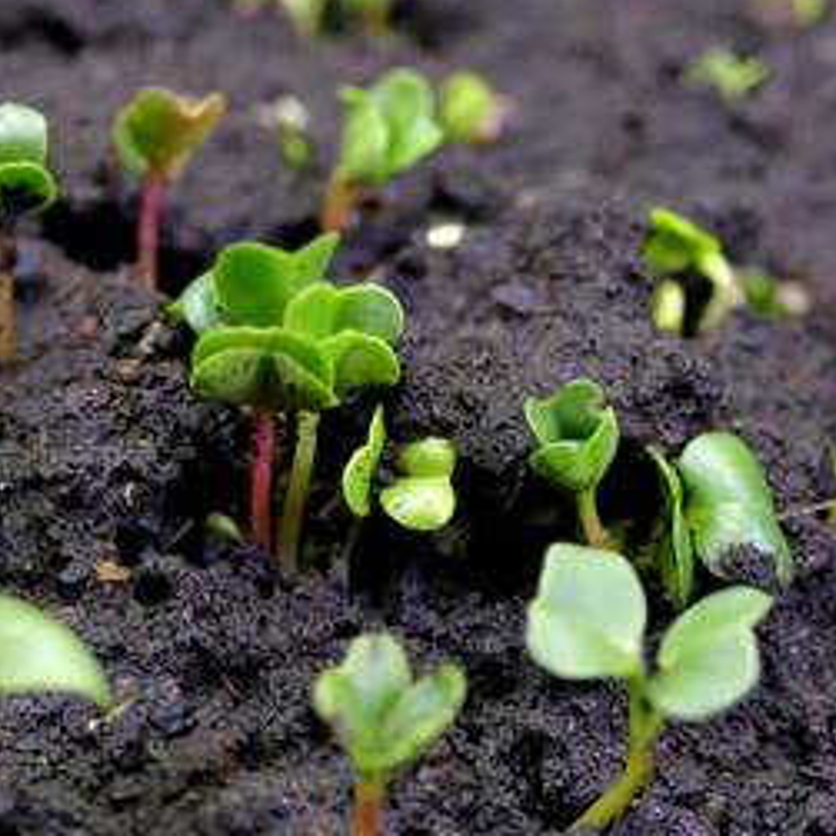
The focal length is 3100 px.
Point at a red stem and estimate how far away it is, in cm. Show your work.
Pixel: (261, 481)
Opposite edges: (261, 547), (264, 411)
Apparent span = √((264 - 261)² + (547 - 411)²) = 136 px
Actual span ≈ 1.5 cm
Distance = focal length · actual span / apparent span = 3100 · 1.5 / 136 = 34.2 cm
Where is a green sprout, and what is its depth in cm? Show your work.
Pixel: (288, 358)
Opposite edges: (288, 254), (288, 574)
Apparent span = 574 - 254 = 320 px
Actual span ≈ 3.5 cm
Distance = focal length · actual span / apparent span = 3100 · 3.5 / 320 = 33.9 cm
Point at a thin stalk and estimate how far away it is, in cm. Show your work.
Pixel: (298, 491)
Opposite edges: (284, 577), (311, 411)
Apparent span = √((311 - 284)² + (577 - 411)²) = 168 px
Actual span ≈ 1.9 cm
Distance = focal length · actual span / apparent span = 3100 · 1.9 / 168 = 35.1 cm
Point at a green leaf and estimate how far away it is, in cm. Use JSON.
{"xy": [18, 651], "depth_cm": 29.2}
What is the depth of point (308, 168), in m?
0.428
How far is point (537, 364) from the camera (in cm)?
35.9
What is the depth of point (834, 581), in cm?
35.5
